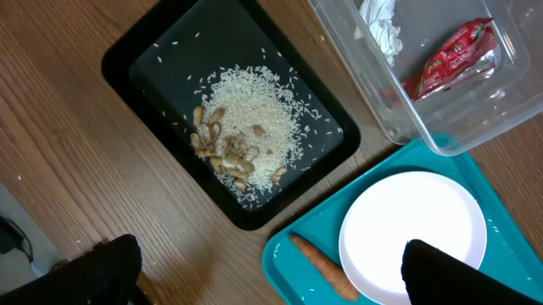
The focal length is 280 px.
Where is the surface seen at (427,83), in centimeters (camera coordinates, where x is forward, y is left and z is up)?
(30.9, -17.5, 7.9)

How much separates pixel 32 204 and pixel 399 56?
20.55 inches

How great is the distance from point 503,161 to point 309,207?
0.856 feet

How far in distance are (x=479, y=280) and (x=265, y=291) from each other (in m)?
0.368

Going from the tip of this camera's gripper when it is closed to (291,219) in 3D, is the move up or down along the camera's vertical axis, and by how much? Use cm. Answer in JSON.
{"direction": "down", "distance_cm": 5.5}

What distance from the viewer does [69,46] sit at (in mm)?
344

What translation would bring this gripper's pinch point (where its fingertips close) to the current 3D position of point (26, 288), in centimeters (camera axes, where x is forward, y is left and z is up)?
(-3.6, 5.2, 0.5)

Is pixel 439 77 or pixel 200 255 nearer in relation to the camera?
pixel 439 77

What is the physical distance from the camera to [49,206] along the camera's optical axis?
0.376m

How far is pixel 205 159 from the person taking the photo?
35.8 cm

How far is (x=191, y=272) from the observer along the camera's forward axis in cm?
38.7

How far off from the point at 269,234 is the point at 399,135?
0.214m

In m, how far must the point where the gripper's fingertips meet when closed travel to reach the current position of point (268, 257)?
0.297

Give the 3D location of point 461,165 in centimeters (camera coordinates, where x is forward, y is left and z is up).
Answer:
(34.8, -24.2, -1.6)

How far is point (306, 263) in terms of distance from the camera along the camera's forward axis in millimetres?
379

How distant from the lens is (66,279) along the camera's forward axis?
0.063 meters

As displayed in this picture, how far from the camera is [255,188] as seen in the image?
1.197 feet

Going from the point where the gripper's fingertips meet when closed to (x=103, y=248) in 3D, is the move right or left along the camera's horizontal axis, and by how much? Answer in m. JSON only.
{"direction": "left", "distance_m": 0.048}

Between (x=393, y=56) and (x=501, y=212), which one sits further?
(x=501, y=212)

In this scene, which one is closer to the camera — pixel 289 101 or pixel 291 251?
pixel 289 101

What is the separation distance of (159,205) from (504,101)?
0.460m

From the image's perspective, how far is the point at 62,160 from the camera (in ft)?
1.205

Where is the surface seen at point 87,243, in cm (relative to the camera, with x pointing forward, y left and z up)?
(38.4, 25.9, -12.7)

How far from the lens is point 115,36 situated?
0.341 metres

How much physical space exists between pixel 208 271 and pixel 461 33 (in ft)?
1.425
